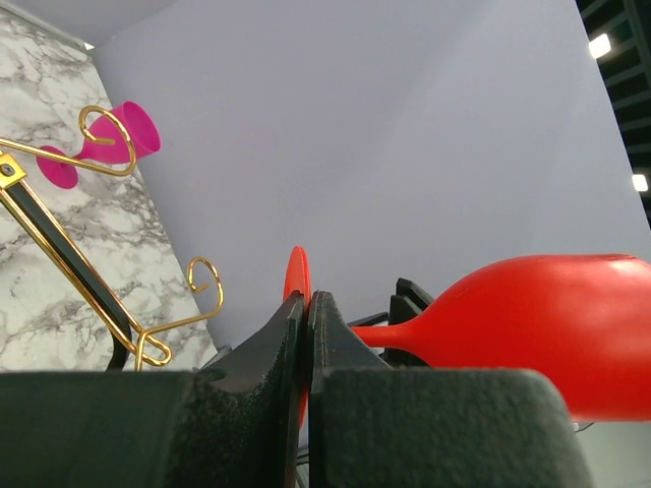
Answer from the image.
the gold curl at (145,334) side-to-side offset relative to the gripper - 12 cm to the left
forward reach from fingertips to the gold curl at (145,334) - 5 cm
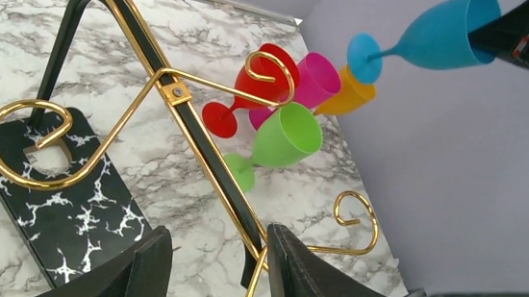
the rack scroll at (166,79) side-to-side offset relative to the gripper - 4 cm to the left
forward reach from fingertips to the rack scroll at (166,79) - 15 cm
